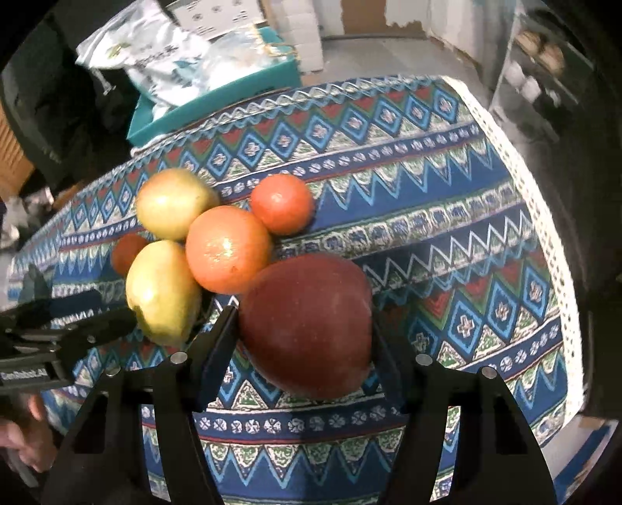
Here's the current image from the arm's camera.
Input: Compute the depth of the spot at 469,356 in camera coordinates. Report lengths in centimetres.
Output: Roughly 13 cm.
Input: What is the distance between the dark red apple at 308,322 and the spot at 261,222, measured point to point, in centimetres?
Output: It comes to 9 cm.
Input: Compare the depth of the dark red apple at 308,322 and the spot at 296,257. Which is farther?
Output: The spot at 296,257.
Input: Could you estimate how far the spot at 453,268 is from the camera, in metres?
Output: 0.15 m.
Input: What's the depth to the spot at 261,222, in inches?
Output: The camera is 6 in from the spot at 261,222.
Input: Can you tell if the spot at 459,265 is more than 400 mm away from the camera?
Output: No.
